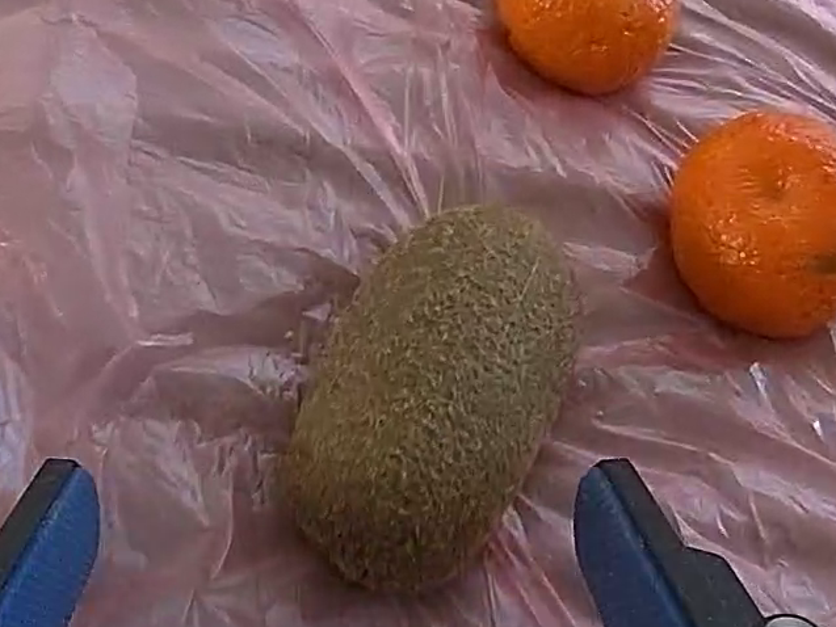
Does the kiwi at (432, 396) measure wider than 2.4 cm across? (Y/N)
Y
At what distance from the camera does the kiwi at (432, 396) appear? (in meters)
approximately 0.122 m
